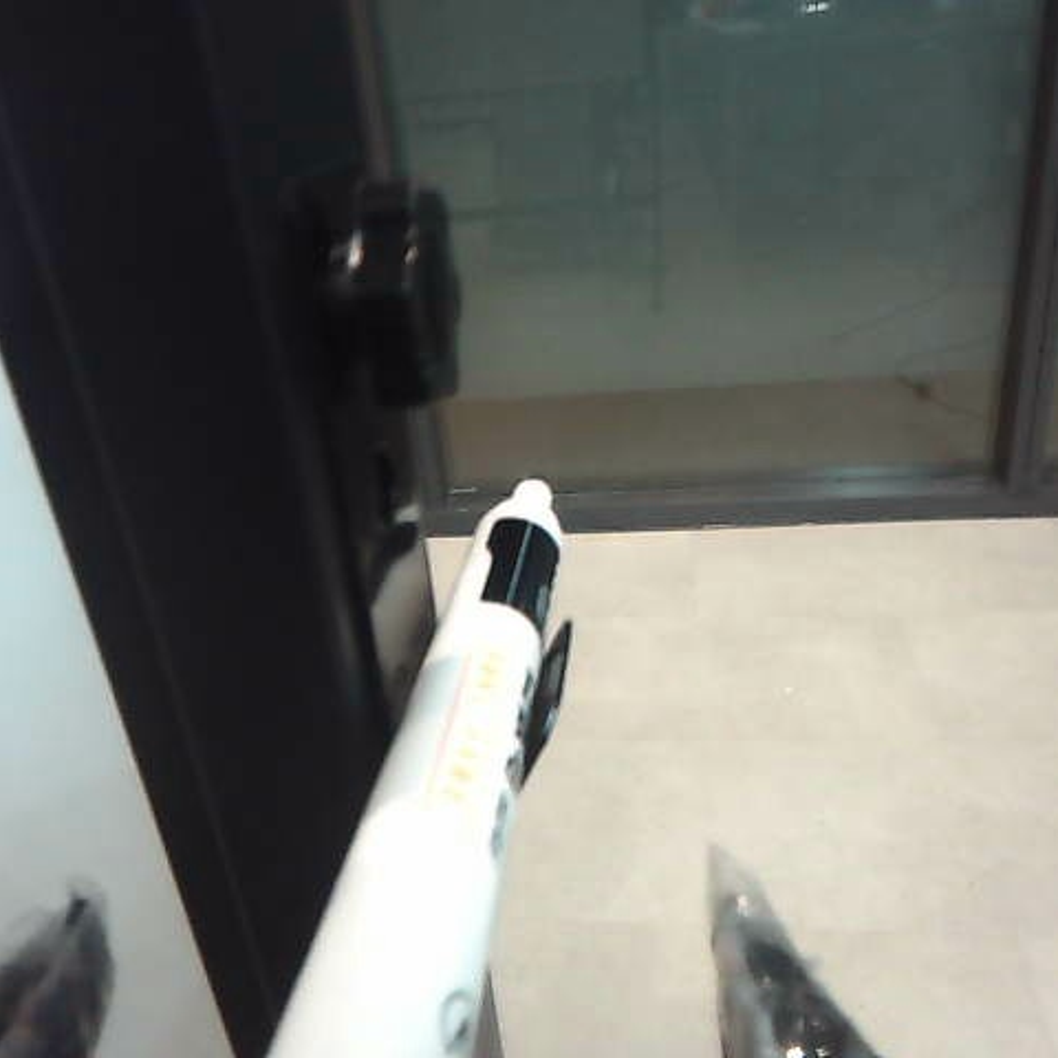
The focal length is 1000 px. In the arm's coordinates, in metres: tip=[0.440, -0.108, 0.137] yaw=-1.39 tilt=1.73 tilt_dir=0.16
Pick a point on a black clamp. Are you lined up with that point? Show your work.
Black clamp: pixel (382, 274)
Where the gripper would land, going straight down: (408, 915)
Error right in the image ≈ 0.003 m
Error up in the image ≈ 0.020 m
Image right, in the arm's axes = (cos(yaw), sin(yaw)) = (cos(-1.39), sin(-1.39)) = (0.180, -0.984)
Image up, in the arm's axes = (-sin(yaw), cos(yaw)) = (0.984, 0.180)
Move = error right · image right + error up · image up = 0.003 · (0.180, -0.984) + 0.020 · (0.984, 0.180) = (0.020, 0.001) m
New position = tip + move = (0.440, -0.108) + (0.020, 0.001) = (0.460, -0.107) m
Distance to move = √(0.020² + 0.001²) = 0.02002 m
Lined up (within 0.02 m)? 0.02002 ≥ 0.02, so no
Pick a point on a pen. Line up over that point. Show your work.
Pen: pixel (457, 818)
Where the gripper would land, going straight down: (408, 915)
Error right in the image ≈ 0.006 m
Error up in the image ≈ 0.003 m
Image right, in the arm's axes = (cos(yaw), sin(yaw)) = (cos(-1.39), sin(-1.39)) = (0.180, -0.984)
Image up, in the arm's axes = (-sin(yaw), cos(yaw)) = (0.984, 0.180)
Move = error right · image right + error up · image up = 0.006 · (0.180, -0.984) + 0.003 · (0.984, 0.180) = (0.004, -0.005) m
New position = tip + move = (0.440, -0.108) + (0.004, -0.005) = (0.444, -0.113) m
Distance to move = √(0.004² + (-0.005)²) = 0.006 m
Lined up before moving (within 0.02 m)? 0.006 < 0.02, so yes
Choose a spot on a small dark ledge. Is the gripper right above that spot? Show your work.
Small dark ledge: pixel (549, 691)
Where the gripper would land, going straight down: (408, 915)
Error right in the image ≈ 0.015 m
Error up in the image ≈ 0.032 m
Image right, in the arm's axes = (cos(yaw), sin(yaw)) = (cos(-1.39), sin(-1.39)) = (0.180, -0.984)
Image up, in the arm's axes = (-sin(yaw), cos(yaw)) = (0.984, 0.180)
Move = error right · image right + error up · image up = 0.015 · (0.180, -0.984) + 0.032 · (0.984, 0.180) = (0.034, -0.009) m
New position = tip + move = (0.440, -0.108) + (0.034, -0.009) = (0.474, -0.117) m
Distance to move = √(0.034² + (-0.009)²) = 0.035 m
Lined up (within 0.02 m)? 0.035 ≥ 0.02, so no
